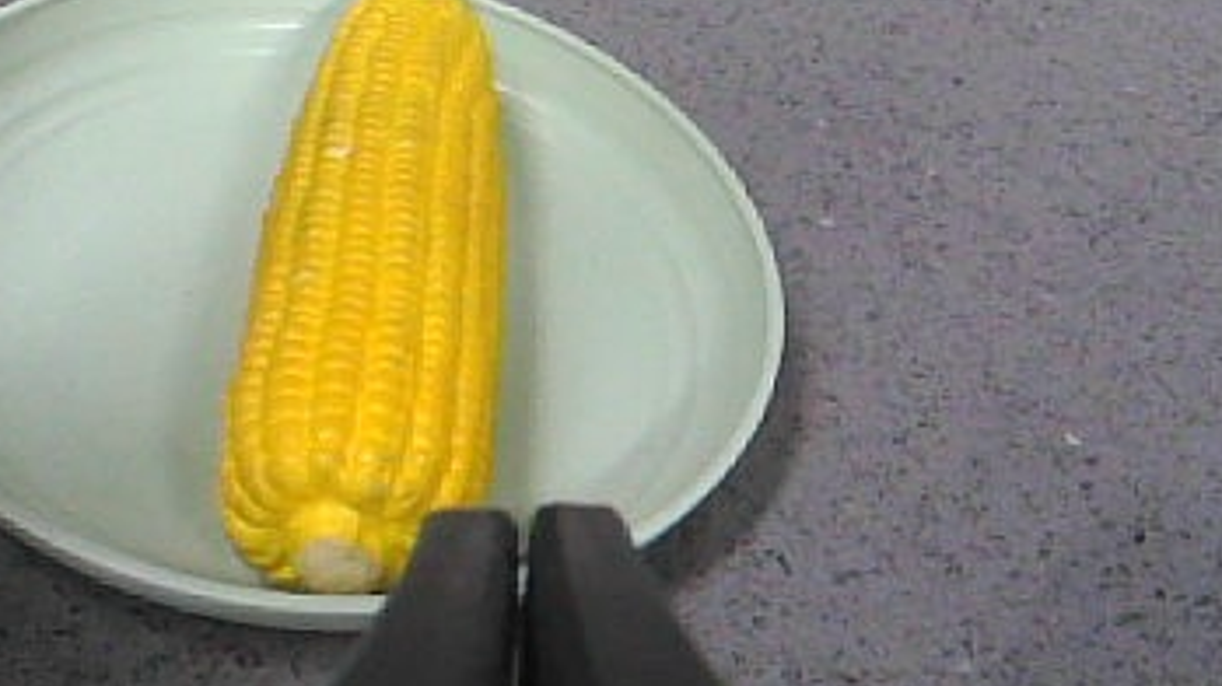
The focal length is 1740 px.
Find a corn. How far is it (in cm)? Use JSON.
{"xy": [362, 400], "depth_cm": 30.3}
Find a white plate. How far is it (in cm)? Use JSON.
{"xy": [50, 190], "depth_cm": 36.1}
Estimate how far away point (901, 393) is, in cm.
37.2
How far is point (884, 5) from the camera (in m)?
0.491
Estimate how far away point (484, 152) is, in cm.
36.1
